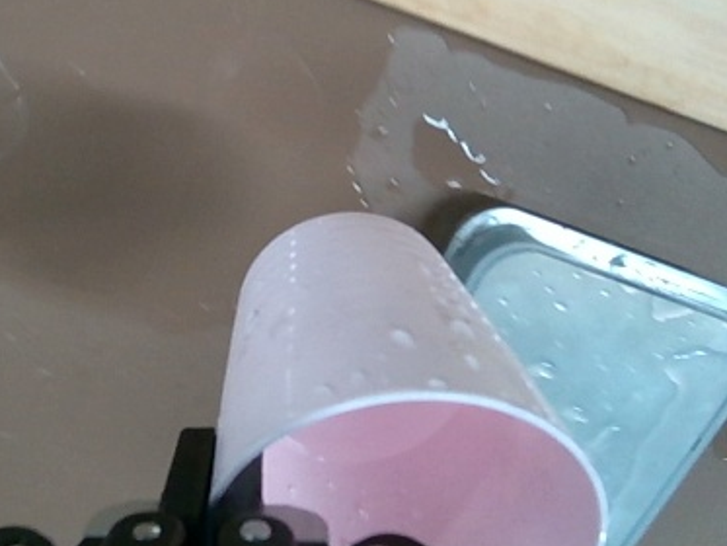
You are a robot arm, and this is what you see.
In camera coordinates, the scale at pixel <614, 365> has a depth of 0.331 m.
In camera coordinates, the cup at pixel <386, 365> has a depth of 0.124 m.
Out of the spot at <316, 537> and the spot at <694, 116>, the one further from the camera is the spot at <694, 116>.
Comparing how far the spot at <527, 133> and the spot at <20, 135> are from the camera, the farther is the spot at <527, 133>.
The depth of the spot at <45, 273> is 0.304 m.
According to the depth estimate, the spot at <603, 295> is 0.315 m from the camera.
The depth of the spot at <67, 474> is 0.349 m.
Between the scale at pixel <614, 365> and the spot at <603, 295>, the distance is 0.034 m.
